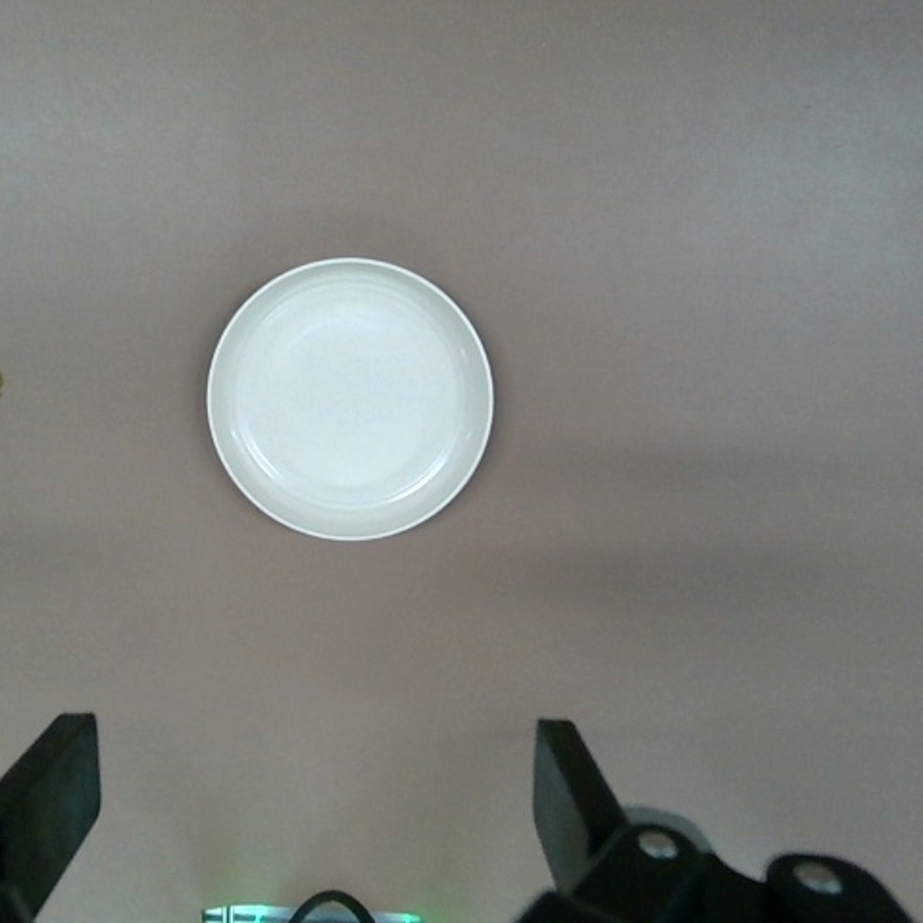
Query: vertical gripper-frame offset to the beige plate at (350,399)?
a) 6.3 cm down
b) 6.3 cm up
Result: b
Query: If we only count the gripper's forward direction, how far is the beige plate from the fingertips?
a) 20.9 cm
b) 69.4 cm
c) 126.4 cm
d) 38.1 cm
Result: d
